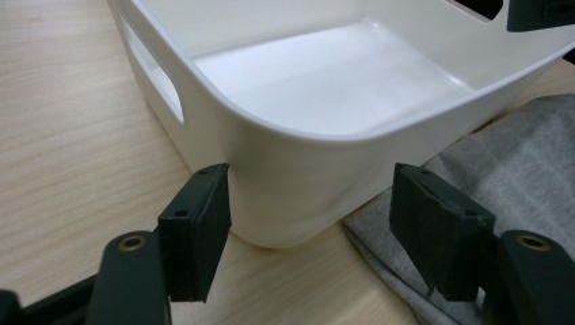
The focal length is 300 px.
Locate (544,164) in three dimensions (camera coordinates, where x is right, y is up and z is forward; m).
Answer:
(0.169, -0.001, 0.192)

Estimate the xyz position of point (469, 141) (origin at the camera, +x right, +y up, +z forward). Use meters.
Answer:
(0.124, 0.015, 0.199)

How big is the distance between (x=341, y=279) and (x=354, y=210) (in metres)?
0.041

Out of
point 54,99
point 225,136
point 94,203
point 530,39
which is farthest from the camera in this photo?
point 530,39

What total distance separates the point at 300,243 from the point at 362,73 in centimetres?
17.6

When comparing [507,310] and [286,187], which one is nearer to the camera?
[507,310]

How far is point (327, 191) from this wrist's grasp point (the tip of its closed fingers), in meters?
0.015

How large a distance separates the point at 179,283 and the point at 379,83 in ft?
0.786

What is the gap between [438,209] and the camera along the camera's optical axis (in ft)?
0.247

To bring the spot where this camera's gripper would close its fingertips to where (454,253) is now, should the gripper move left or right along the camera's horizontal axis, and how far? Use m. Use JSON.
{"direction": "right", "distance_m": 0.031}

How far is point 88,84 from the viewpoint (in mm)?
205

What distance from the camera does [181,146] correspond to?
167mm

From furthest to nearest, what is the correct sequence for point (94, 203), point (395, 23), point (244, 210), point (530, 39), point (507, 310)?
point (395, 23)
point (530, 39)
point (94, 203)
point (244, 210)
point (507, 310)

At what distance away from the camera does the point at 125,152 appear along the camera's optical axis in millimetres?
177

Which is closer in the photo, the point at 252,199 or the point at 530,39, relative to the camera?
the point at 252,199

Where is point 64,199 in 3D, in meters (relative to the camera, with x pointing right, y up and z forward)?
(-0.117, -0.019, 0.153)

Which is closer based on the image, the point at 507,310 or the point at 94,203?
the point at 507,310

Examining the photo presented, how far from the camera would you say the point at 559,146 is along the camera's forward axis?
0.657 feet

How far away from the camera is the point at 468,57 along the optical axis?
26.5 centimetres

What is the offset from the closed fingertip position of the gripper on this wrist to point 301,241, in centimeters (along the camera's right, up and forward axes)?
(-0.2, -3.4, 4.1)

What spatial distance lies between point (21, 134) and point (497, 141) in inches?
11.83

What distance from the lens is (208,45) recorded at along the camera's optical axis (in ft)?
0.791

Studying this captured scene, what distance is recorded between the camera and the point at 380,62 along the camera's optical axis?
0.923 feet

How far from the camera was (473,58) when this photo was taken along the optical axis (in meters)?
0.262

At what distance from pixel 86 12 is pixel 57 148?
6.27 inches

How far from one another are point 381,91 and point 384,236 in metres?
0.144

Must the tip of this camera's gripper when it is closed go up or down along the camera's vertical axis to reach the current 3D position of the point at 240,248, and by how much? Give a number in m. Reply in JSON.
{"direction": "down", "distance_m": 0.037}
